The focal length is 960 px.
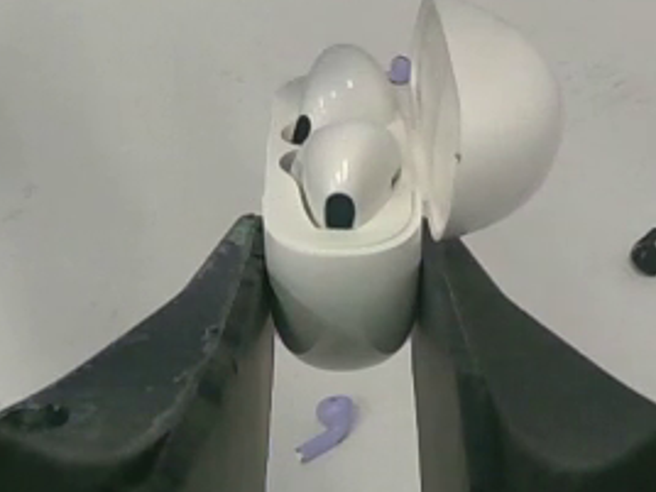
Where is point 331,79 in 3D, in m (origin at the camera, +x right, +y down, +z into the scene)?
(0.001, -0.023, 0.130)

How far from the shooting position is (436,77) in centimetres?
12.1

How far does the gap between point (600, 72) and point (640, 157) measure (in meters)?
0.083

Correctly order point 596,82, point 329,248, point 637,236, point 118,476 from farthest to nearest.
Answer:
point 596,82, point 637,236, point 329,248, point 118,476

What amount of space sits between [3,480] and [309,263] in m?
0.075

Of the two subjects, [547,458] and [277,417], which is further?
[277,417]

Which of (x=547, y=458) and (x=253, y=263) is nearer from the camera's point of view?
(x=547, y=458)

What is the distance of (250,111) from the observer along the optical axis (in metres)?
0.558

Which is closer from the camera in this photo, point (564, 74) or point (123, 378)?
point (123, 378)

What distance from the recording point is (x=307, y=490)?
1.286 feet

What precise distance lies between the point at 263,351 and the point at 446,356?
0.029 meters

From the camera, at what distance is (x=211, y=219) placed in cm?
49.6

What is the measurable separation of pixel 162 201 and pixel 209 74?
0.114m

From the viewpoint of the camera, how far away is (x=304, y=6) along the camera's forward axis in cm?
63.8

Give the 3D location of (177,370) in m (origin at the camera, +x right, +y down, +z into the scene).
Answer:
(-0.014, 0.011, 0.089)

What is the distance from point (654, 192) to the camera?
510mm

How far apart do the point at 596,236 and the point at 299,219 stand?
1.300ft

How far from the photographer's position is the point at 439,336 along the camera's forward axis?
108 mm

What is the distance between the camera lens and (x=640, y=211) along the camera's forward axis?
49.9 centimetres

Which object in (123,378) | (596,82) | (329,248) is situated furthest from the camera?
(596,82)

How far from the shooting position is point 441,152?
0.383 ft

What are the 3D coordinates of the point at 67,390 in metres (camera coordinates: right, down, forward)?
(-0.023, 0.012, 0.086)

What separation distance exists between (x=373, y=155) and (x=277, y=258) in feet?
0.056
